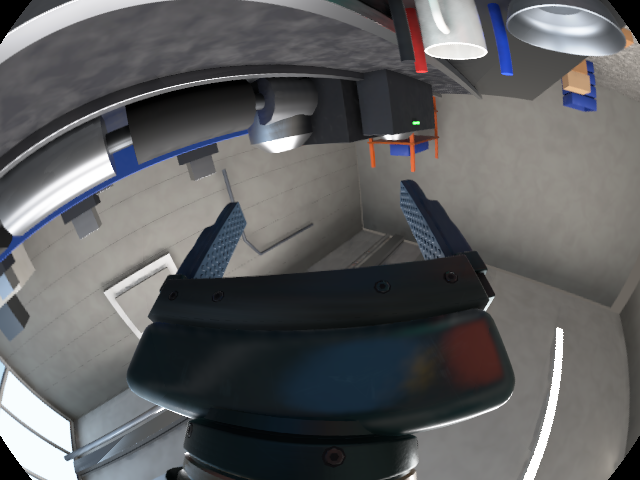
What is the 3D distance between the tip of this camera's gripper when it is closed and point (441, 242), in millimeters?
87

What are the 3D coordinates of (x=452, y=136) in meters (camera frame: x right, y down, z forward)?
(2.510, -1.960, 3.460)

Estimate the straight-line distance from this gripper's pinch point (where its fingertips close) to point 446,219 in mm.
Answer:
83

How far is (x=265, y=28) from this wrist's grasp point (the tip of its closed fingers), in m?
0.288

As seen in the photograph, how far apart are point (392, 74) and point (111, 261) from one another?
3546mm

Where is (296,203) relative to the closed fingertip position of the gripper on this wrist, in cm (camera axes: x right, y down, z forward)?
(-45.1, -67.6, 414.3)

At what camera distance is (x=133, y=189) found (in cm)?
219.6

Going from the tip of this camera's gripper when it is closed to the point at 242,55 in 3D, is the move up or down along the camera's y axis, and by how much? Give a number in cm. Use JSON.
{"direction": "up", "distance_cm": 30.8}

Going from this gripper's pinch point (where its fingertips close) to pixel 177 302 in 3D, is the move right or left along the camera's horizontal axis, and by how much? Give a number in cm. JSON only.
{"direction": "left", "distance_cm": 4.8}

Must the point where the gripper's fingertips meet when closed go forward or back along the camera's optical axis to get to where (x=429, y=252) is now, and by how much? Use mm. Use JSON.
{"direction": "back", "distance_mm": 53}

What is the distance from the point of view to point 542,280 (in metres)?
3.032

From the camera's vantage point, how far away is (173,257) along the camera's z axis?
2.843 m

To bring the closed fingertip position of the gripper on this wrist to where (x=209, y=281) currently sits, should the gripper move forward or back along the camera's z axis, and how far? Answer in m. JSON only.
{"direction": "back", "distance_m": 0.079}

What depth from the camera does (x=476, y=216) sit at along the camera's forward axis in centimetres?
380.7

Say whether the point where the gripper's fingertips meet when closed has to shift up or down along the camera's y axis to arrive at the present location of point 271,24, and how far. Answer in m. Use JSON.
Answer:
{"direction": "up", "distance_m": 0.268}

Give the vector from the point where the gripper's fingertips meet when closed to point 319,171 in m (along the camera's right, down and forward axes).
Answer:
(-0.009, -1.380, 4.343)

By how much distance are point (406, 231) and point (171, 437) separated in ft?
20.475

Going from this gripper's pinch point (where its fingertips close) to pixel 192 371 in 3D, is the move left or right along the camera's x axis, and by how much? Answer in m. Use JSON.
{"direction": "left", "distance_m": 0.032}

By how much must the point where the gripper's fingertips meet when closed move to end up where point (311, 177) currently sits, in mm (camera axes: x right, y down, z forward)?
(-168, -1220, 4235)

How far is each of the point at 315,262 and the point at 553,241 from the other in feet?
17.071
